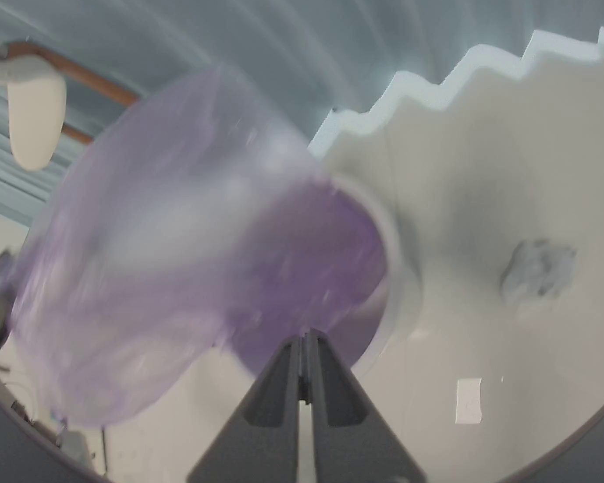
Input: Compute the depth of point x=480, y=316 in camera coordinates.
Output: It's 28.1 cm away.
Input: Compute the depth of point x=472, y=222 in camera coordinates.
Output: It's 32.4 cm away.
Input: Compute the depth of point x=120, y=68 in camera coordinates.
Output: It's 36.0 cm away.
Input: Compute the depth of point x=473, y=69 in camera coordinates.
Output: It's 35.7 cm away.
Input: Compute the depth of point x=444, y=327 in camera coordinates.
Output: It's 31.3 cm away.
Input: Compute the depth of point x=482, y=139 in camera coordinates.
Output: It's 33.1 cm away.
